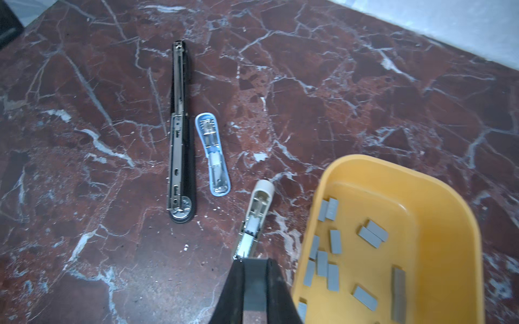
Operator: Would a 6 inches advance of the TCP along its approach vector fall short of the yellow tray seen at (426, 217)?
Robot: No
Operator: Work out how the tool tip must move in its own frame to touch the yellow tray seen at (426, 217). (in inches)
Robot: right: 8.8, down: 3.0 and forward: 4.6
